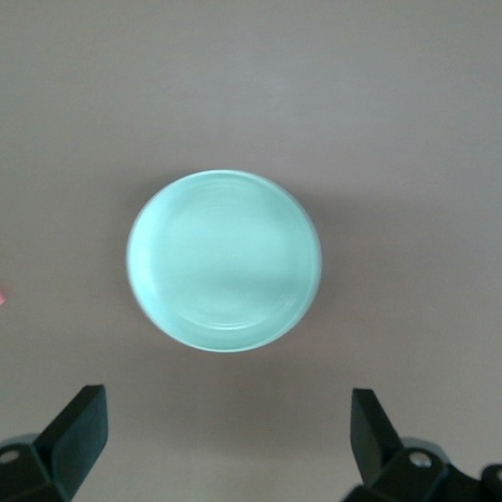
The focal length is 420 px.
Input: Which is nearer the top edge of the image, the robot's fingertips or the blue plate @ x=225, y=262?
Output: the blue plate @ x=225, y=262
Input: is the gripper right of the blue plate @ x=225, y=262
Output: yes
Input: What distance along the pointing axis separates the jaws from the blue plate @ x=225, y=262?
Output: 29.6 cm
